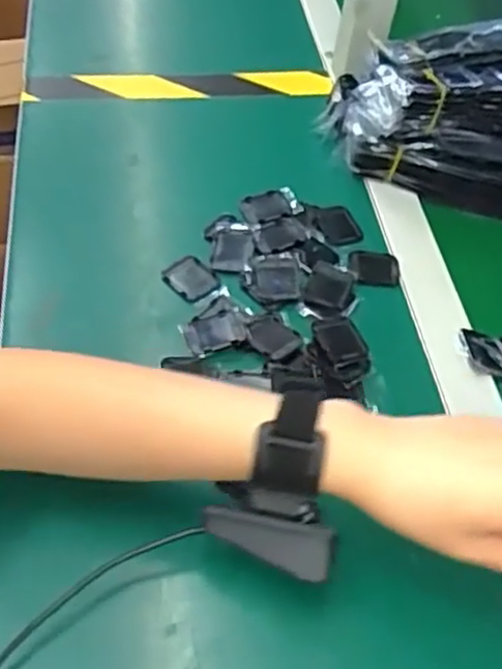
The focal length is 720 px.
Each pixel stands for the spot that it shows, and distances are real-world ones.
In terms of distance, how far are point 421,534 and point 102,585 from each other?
17.4 cm

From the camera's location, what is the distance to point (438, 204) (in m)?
0.630

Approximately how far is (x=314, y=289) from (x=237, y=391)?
0.624 ft

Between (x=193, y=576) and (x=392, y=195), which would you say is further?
(x=392, y=195)

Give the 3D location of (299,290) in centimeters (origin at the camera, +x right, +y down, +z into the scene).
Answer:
(3.7, -3.3, 54.2)

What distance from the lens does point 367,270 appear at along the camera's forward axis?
22.29 inches

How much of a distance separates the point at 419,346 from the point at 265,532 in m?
0.212

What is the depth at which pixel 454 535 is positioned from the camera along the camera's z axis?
1.105ft

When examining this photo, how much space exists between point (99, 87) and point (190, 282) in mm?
270

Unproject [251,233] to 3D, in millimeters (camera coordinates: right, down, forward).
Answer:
(0, -79, 565)

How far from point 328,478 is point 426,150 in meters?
0.343

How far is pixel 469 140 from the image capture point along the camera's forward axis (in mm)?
604

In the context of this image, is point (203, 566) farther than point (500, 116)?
No

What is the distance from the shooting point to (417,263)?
56.4cm

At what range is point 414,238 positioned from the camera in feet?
1.909

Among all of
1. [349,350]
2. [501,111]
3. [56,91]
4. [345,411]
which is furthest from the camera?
[56,91]

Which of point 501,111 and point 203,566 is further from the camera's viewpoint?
point 501,111

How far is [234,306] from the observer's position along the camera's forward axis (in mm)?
523

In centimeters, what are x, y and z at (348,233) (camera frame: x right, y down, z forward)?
(7.9, -8.2, 58.6)

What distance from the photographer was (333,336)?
51.5cm

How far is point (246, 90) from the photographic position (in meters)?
0.710

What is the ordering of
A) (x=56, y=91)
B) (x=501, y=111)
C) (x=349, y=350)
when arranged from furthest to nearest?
1. (x=56, y=91)
2. (x=501, y=111)
3. (x=349, y=350)

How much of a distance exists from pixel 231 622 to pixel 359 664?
0.072 m
